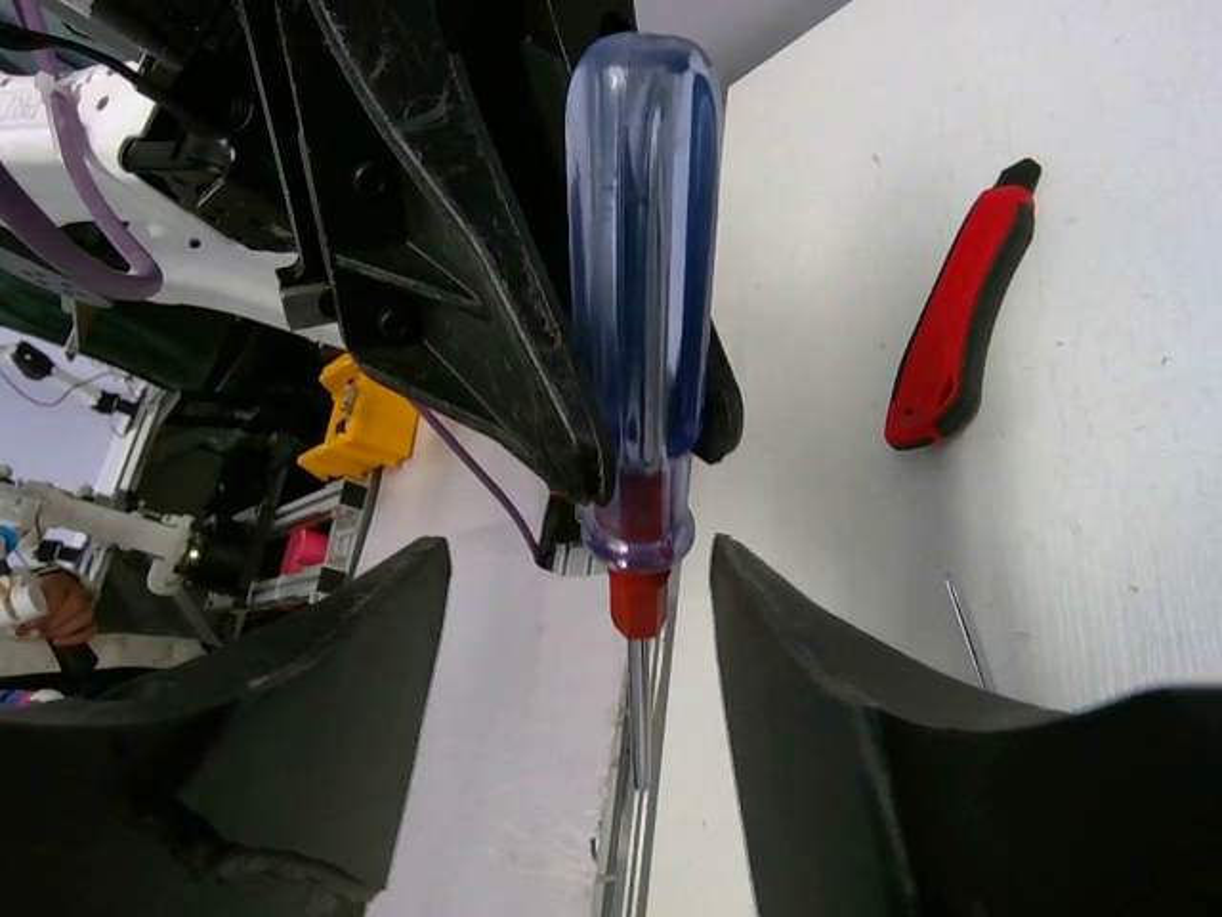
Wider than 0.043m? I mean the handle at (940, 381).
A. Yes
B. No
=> B
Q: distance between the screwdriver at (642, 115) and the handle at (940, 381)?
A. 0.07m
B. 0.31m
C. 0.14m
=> B
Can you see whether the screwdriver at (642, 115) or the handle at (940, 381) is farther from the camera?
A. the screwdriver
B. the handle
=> B
